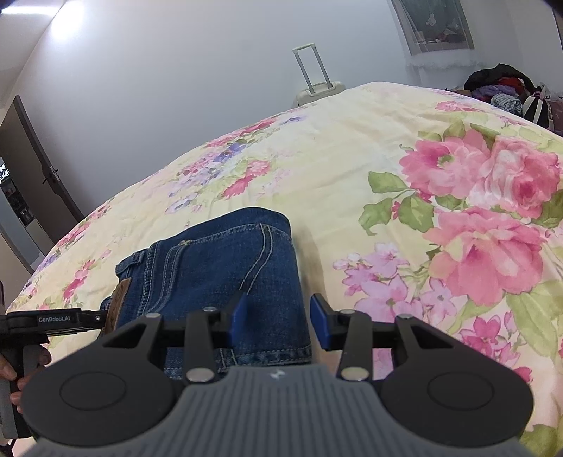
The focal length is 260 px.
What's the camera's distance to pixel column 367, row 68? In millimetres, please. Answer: Roughly 1698 mm.
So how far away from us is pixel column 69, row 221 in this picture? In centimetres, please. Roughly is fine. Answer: Roughly 202 cm.
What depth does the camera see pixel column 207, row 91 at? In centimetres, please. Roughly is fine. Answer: Roughly 176 cm.
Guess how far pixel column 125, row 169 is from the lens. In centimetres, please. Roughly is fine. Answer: Roughly 203 cm.
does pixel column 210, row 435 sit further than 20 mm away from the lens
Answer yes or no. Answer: Yes.
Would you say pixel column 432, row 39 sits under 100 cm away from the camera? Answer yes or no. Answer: No.
